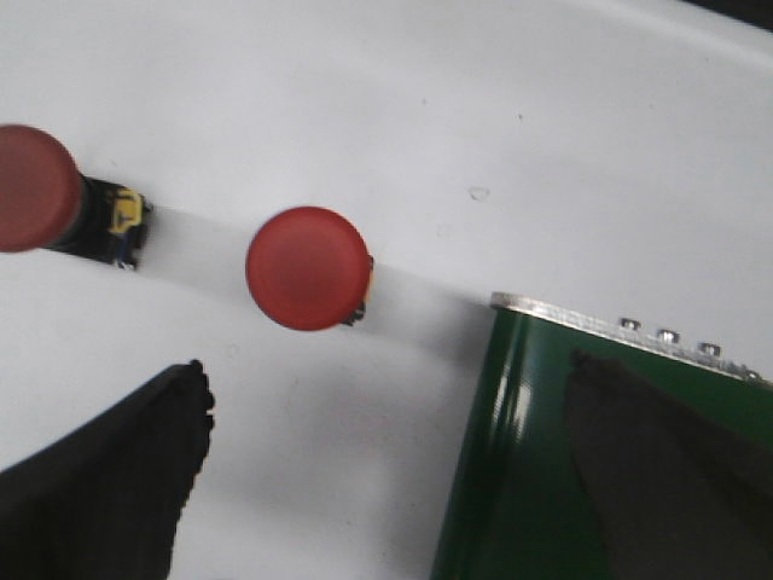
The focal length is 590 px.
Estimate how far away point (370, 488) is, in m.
0.250
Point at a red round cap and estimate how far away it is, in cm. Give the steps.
Pixel: (307, 259)
Edge pixels: (246, 268), (370, 268)
Apparent size = 370 − 246 = 124 px
True size ≈ 3.8 cm
Depth = focal length × true size ÷ apparent size = 590 × 3.8 ÷ 124 = 18.1 cm
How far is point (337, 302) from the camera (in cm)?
18.4
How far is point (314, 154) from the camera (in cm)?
26.5
